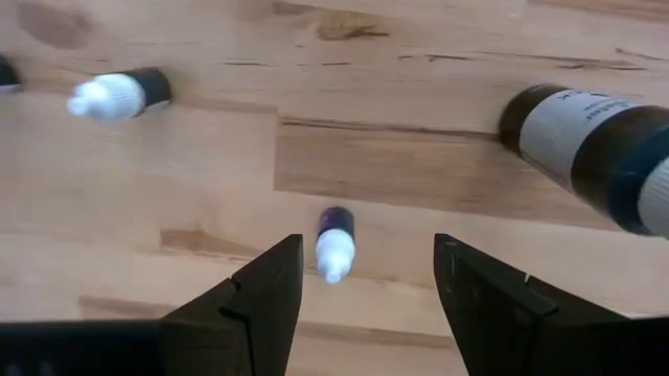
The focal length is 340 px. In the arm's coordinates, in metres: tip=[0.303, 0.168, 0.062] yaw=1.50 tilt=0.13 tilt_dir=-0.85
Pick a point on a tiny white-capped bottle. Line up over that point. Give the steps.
Tiny white-capped bottle: at (10, 81)
Spot straight below the gripper: (370, 169)
Offset right in the image ≈ -0.165 m
Offset up in the image ≈ 0.041 m
Image right, in the arm's axes = (cos(yaw), sin(yaw)) = (cos(1.50), sin(1.50)) = (0.071, 0.997)
Image up, in the arm's axes = (-sin(yaw), cos(yaw)) = (-0.997, 0.071)
Move = offset right * image right + offset up * image up = -0.165 * (0.071, 0.997) + 0.041 * (-0.997, 0.071) = (-0.053, -0.162) m
New position = tip + move = (0.303, 0.168) + (-0.053, -0.162) = (0.250, 0.006) m
Length of the move = sqrt((-0.053)^2 + (-0.162)^2) = 0.170 m
Already lined up (within 0.02 m)? 0.170 >= 0.02, so no
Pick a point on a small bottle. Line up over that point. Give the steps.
Small bottle: at (112, 98)
Spot straight below the gripper: (370, 169)
Offset right in the image ≈ -0.094 m
Offset up in the image ≈ 0.040 m
Image right, in the arm's axes = (cos(yaw), sin(yaw)) = (cos(1.50), sin(1.50)) = (0.071, 0.997)
Image up, in the arm's axes = (-sin(yaw), cos(yaw)) = (-0.997, 0.071)
Move = offset right * image right + offset up * image up = -0.094 * (0.071, 0.997) + 0.040 * (-0.997, 0.071) = (-0.047, -0.091) m
New position = tip + move = (0.303, 0.168) + (-0.047, -0.091) = (0.256, 0.077) m
Length of the move = sqrt((-0.047)^2 + (-0.091)^2) = 0.102 m
Already lined up (within 0.02 m)? 0.102 >= 0.02, so no
